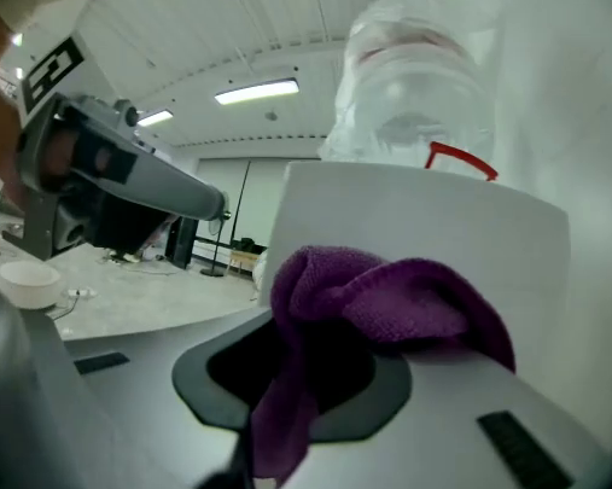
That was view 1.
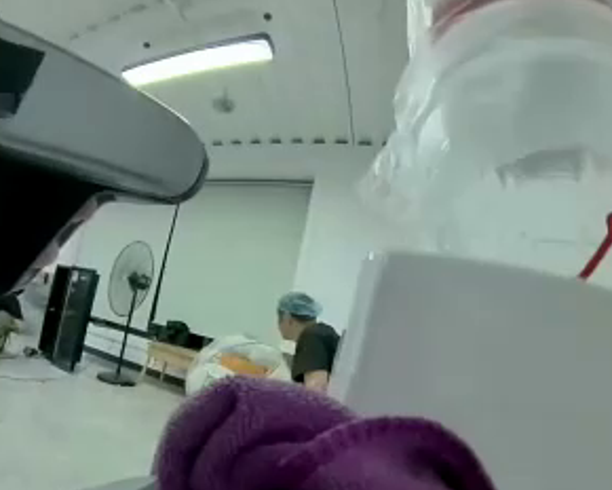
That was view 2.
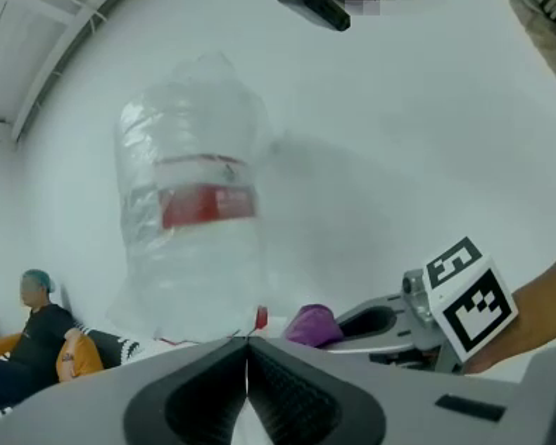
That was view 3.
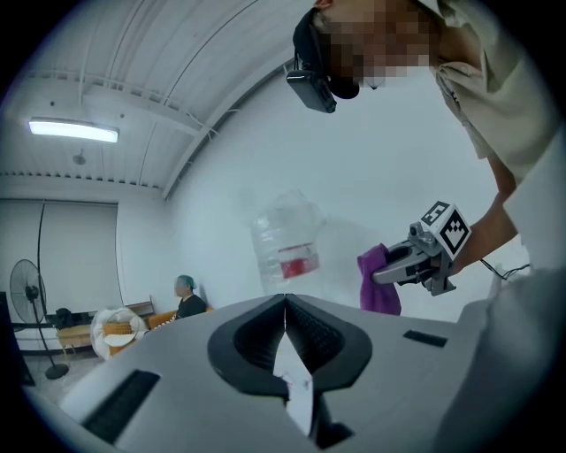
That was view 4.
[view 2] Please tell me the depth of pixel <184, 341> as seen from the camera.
It's about 3.39 m away.

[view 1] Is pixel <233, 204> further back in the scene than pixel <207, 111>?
Yes

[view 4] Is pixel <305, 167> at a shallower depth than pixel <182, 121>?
Yes

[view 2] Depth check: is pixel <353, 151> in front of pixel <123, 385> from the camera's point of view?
No

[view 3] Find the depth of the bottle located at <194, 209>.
Approximately 0.27 m.

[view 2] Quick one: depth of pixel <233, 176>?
3.93 m or so.

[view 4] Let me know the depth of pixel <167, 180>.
I'd estimate 2.19 m.

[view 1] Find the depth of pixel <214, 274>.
It's about 2.91 m away.

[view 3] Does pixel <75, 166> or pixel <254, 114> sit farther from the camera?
Pixel <75, 166> is the farther one.

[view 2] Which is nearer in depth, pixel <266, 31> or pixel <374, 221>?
Looks like pixel <266, 31>.

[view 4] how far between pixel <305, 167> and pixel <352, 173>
The distance is about 0.29 m.

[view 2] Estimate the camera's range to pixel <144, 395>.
2.37 m from the camera.

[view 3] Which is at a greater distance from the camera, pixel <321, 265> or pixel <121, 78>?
I'd go with pixel <121, 78>.

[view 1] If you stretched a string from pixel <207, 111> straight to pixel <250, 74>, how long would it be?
Straight line: 1.49 m.

